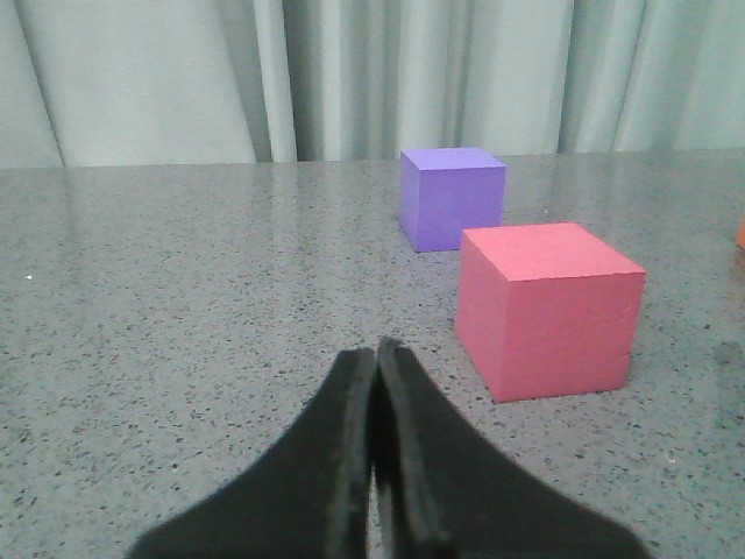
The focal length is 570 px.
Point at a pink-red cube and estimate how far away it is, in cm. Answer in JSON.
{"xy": [550, 297], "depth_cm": 23.2}
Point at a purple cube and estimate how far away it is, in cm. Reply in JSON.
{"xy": [451, 185], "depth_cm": 38.5}
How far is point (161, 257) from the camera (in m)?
0.391
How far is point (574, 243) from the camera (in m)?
0.262
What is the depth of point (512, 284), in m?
0.227
